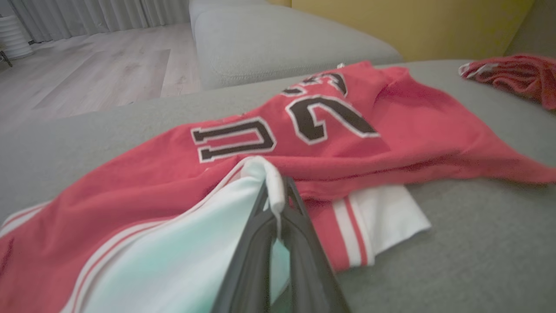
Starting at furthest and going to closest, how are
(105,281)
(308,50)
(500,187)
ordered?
(308,50) > (500,187) > (105,281)

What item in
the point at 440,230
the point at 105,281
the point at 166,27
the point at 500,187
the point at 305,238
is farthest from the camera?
the point at 166,27

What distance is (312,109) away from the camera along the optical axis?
151 millimetres

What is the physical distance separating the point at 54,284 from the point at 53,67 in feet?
8.412

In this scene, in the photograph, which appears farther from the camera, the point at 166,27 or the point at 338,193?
the point at 166,27

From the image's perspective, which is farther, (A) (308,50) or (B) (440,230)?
(A) (308,50)

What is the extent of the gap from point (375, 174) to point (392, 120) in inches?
3.99

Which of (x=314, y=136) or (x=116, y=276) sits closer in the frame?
(x=116, y=276)

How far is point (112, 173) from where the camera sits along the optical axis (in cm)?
14.0

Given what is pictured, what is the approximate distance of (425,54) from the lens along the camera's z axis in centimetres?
58.6

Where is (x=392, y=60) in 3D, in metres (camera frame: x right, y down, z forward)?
(0.319, -0.298, 0.584)

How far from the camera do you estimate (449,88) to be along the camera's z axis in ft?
0.955

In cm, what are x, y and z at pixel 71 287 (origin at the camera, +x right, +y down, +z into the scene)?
(-10.6, 6.2, 10.2)

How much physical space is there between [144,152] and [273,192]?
11.5 cm

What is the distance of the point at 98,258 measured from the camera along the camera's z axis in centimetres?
10.5

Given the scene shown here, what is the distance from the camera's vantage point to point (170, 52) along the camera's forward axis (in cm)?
183.0

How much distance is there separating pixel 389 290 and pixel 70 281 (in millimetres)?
171

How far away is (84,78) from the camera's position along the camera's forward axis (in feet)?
4.689

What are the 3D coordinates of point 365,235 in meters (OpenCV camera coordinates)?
(0.050, 0.040, 0.121)

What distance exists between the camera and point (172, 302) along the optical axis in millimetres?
90

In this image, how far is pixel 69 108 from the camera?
1113 millimetres

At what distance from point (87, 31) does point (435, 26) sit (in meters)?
3.876

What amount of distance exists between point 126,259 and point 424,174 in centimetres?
19.4
